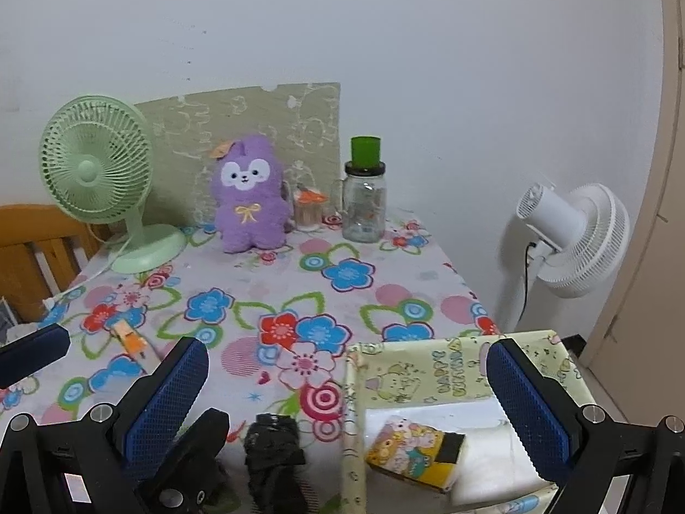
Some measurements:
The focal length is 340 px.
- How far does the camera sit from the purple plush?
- 0.575 metres
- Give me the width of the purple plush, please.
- 0.125 metres
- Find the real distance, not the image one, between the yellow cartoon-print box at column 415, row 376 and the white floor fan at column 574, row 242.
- 0.595 metres
